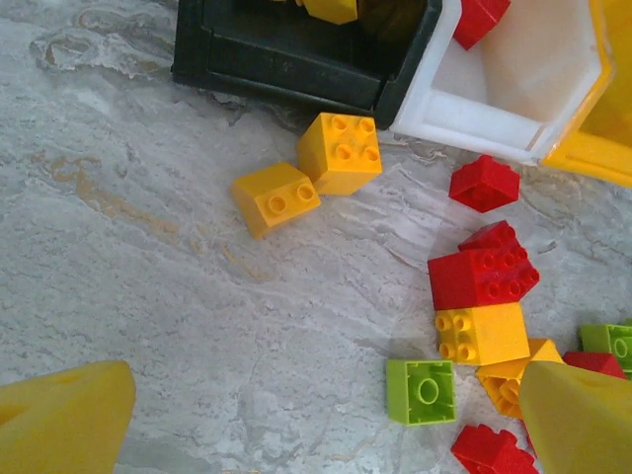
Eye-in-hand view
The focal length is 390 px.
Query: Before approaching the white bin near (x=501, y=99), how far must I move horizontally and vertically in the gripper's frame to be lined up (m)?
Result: right: 0.134 m; up: 0.040 m
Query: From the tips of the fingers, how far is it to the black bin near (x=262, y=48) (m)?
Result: around 0.159 m
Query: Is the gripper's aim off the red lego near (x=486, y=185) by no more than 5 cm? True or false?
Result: false
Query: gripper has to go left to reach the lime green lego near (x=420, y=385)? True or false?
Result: false
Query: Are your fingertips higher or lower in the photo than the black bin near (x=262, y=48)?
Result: lower
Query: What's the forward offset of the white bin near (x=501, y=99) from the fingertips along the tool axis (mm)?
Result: around 244 mm
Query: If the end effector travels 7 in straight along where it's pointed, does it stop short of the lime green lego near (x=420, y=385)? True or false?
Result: false
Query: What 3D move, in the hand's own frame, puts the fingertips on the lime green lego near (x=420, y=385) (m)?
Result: right: 0.050 m; down: 0.086 m; forward: 0.082 m
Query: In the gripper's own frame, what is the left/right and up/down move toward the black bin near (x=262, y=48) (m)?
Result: left: 0.031 m; up: 0.074 m
